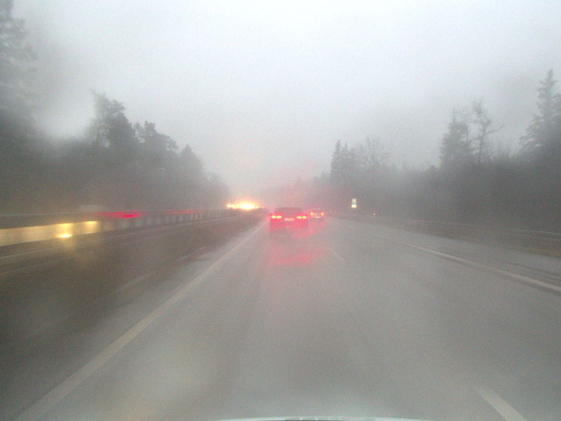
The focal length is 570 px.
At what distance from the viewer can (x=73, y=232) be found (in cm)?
1114

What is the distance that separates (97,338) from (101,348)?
0.54 meters

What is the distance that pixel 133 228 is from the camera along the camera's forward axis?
14.3 meters

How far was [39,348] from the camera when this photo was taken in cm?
640

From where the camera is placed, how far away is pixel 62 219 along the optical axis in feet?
32.9

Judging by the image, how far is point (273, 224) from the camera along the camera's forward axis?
2559cm

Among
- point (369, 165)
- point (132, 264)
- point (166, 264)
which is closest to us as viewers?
point (132, 264)

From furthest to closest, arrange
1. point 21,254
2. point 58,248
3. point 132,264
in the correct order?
point 132,264
point 58,248
point 21,254

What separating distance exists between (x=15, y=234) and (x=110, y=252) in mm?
3330

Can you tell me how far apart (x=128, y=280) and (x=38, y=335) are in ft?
14.9

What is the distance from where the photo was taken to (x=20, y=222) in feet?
27.4

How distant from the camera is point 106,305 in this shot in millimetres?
8575

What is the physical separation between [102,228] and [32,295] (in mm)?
5899

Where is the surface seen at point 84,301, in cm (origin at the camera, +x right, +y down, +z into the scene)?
(-276, 122, 809)

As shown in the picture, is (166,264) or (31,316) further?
(166,264)

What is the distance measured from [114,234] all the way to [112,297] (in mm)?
3136

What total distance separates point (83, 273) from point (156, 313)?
238 centimetres

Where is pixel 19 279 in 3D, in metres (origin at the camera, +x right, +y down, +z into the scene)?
(-3.21, 0.81, 7.08)

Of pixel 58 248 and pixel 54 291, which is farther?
pixel 58 248

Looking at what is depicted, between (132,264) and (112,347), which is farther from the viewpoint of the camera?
(132,264)

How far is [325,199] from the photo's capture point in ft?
262

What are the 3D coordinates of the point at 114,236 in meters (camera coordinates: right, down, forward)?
(-3.52, 0.52, 12.20)

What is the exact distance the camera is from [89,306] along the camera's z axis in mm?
8125
